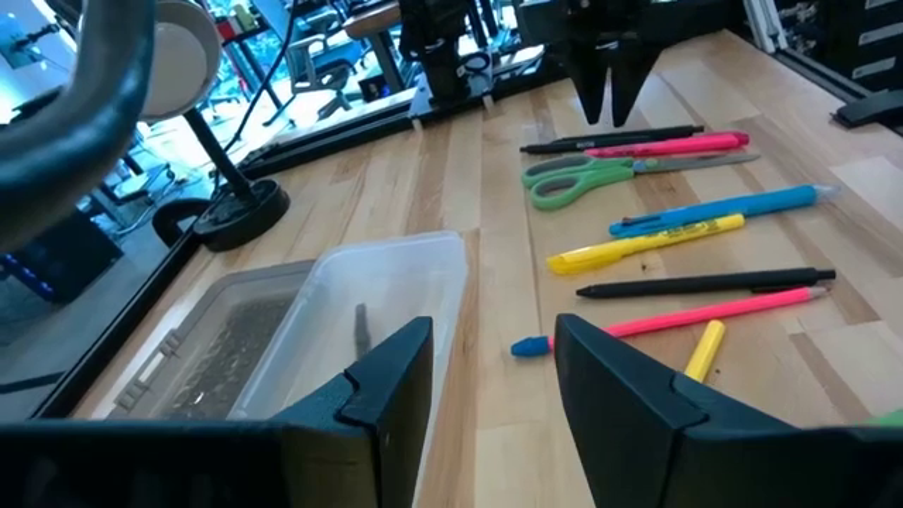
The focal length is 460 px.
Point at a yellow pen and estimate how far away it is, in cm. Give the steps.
Position in the image: (587, 258)
Opposite edges: (550, 268), (742, 217)
Span in pixels = sqrt((742 - 550)^2 + (268 - 217)^2) = 199 px
Actual span ≈ 13.4 cm
Distance = focal length * actual span / span in pixels = 460 * 13.4 / 199 = 31.0 cm
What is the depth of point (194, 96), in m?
0.462
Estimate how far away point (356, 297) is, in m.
0.394
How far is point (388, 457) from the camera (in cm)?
6.5
